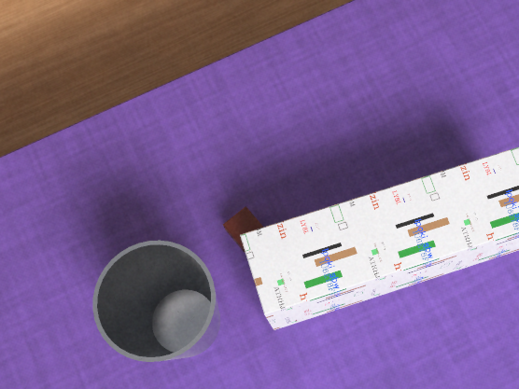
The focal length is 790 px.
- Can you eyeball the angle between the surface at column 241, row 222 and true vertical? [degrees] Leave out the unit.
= 90
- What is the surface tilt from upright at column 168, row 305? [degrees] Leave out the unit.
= 90
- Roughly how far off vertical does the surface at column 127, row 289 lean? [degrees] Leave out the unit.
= 6
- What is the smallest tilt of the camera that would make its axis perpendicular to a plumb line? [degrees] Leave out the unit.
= 73
